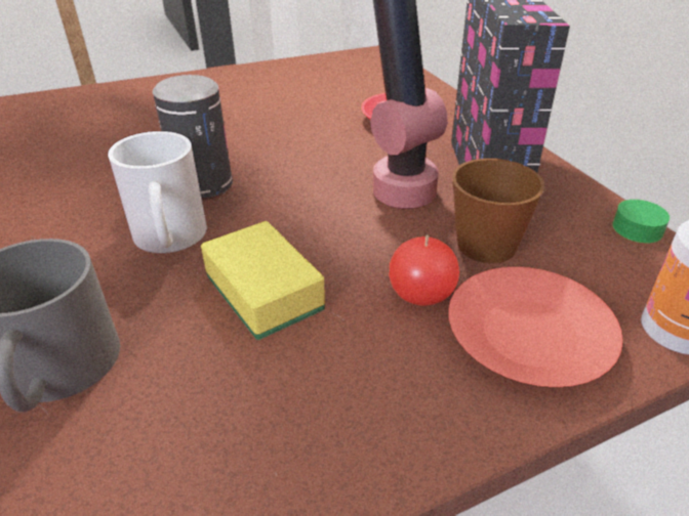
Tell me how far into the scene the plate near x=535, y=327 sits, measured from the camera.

about 48.6 centimeters

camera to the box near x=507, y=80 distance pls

about 54.2 centimeters

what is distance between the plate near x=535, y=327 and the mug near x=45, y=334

about 37.6 centimeters

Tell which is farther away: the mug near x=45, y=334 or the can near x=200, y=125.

the can

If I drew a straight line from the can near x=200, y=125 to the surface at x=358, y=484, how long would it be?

about 39.6 centimeters

